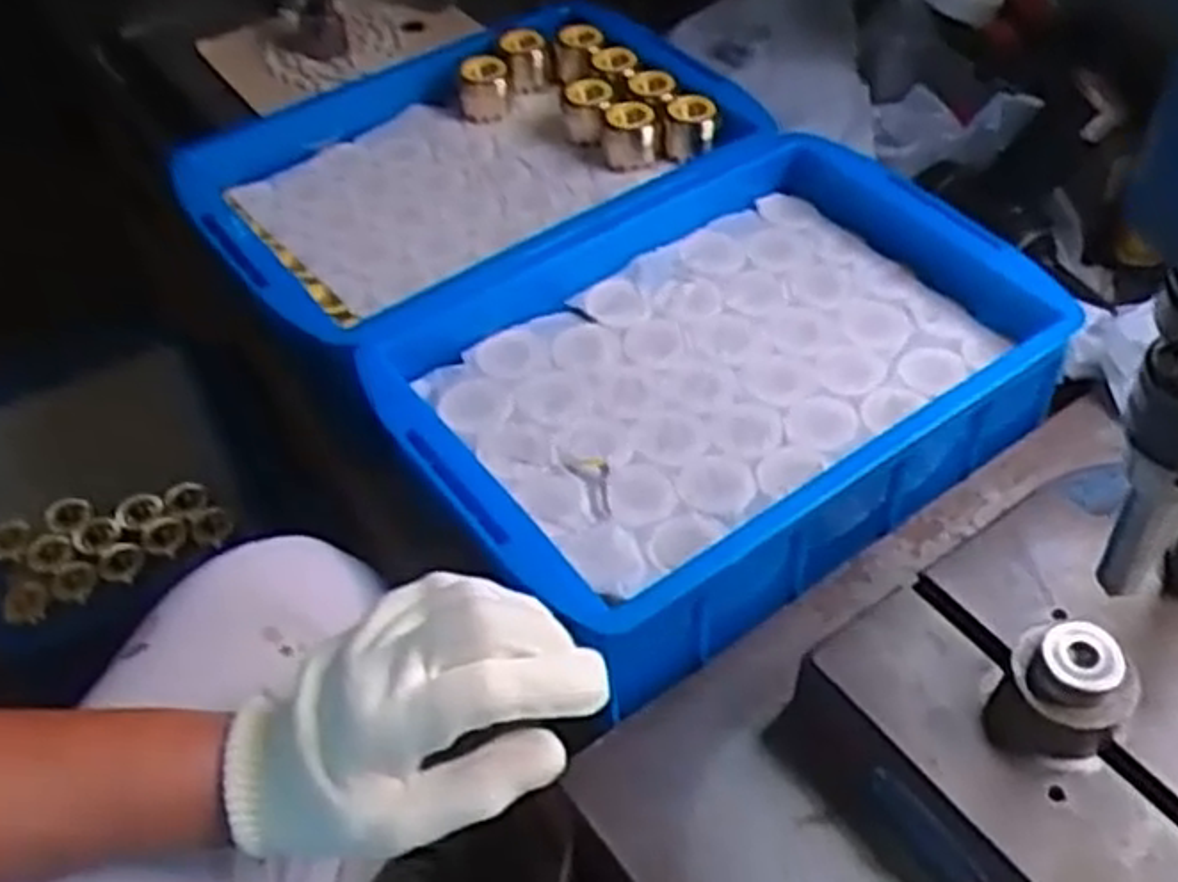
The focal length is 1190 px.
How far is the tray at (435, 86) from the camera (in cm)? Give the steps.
Endpoints: (229, 265), (714, 70)
Physical size ≈ 35.1 cm
Size in the image = √((714 − 229)² + (265 − 70)²) = 523 px
Depth = focal length × physical size ÷ size in the image = 1190 × 35.1 ÷ 523 = 79.9 cm
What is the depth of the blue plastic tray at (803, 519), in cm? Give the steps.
Endpoints: (507, 579), (995, 237)
Physical size ≈ 34.4 cm
Size in the image = √((995 − 507)² + (579 − 237)²) = 596 px
Depth = focal length × physical size ÷ size in the image = 1190 × 34.4 ÷ 596 = 68.7 cm
